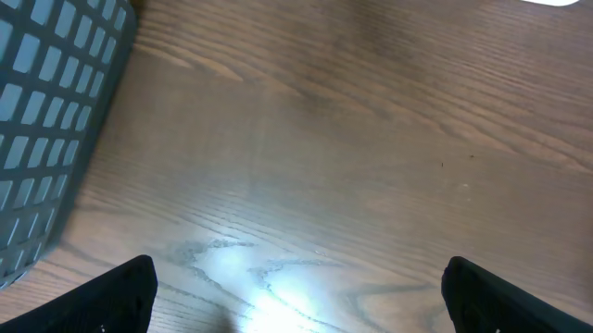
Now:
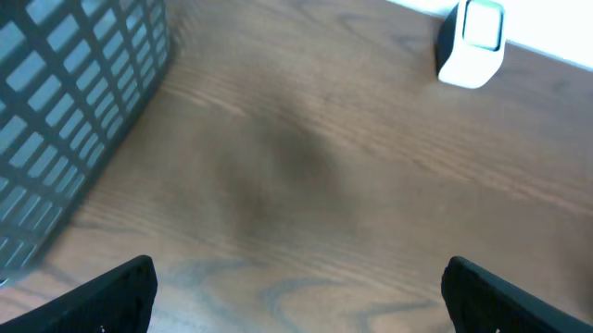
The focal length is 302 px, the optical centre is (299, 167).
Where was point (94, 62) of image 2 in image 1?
[7, 86]
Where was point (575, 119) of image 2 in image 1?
out of view
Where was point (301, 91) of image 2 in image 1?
[304, 35]
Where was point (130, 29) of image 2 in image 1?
[42, 22]
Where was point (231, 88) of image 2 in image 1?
[215, 38]
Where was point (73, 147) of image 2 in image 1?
[34, 166]
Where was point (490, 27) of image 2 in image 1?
out of view
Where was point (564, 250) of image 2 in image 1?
out of view
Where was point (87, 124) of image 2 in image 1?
[40, 140]
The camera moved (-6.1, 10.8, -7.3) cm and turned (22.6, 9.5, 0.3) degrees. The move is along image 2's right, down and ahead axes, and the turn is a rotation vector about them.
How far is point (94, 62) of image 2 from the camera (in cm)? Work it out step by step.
In image 1: (7, 86)
Lens distortion: small
With the camera's turn undone = (7, 86) rotated by (-22.6, -9.5, -0.3) degrees = (-97, 205)
Disparity in x = -97 - 94 = -191 px
Pixels from centre = -97 - 299 = -396 px
Depth = (focal length · move right - pixels from centre · move ahead) / disparity = (302 · (-6.1) - (-396) · (-7.3)) / (-191) = (-1842.2 - 2890.8) / (-191) = -4733 / (-191) = 24.8 cm
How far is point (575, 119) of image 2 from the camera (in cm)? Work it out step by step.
In image 1: out of view, so can't triangulate
Depth ≈ 55.7 cm
